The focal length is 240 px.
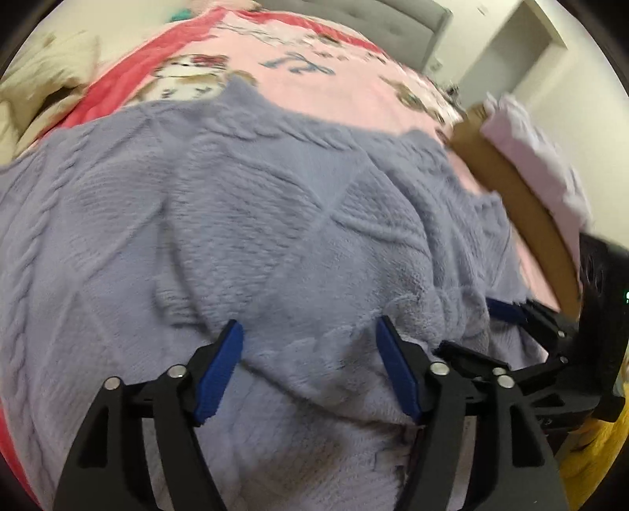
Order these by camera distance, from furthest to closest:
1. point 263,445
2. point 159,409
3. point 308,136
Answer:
point 308,136, point 263,445, point 159,409

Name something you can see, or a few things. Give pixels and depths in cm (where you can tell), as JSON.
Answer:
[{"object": "lilac pillow", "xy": [534, 142]}, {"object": "pink patterned blanket", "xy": [334, 79], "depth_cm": 38.3}, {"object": "brown cushion", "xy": [511, 188], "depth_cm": 34.2}, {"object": "grey headboard", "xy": [374, 15]}, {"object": "large lavender cable-knit sweater", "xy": [274, 219]}]

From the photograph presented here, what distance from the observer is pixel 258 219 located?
13.8cm

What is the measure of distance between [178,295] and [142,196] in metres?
0.075

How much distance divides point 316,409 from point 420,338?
6.9 centimetres

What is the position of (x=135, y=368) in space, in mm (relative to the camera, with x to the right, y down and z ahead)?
(-89, 53, 90)

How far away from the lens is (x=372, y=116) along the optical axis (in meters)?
0.345

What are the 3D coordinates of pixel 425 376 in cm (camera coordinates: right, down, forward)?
(3.9, 3.8, 7.0)

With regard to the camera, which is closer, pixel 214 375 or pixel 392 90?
pixel 214 375

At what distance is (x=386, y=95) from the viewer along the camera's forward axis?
44.1 centimetres

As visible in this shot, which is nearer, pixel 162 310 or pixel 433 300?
pixel 162 310

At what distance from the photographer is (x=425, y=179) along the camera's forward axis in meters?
0.208

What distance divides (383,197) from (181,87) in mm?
301

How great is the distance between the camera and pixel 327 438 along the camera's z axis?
106 mm

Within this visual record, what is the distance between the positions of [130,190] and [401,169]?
0.673 ft

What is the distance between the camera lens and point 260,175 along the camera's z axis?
0.149 m

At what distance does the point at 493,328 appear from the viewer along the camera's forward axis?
7.44 inches

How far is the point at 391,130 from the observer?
34.5 centimetres
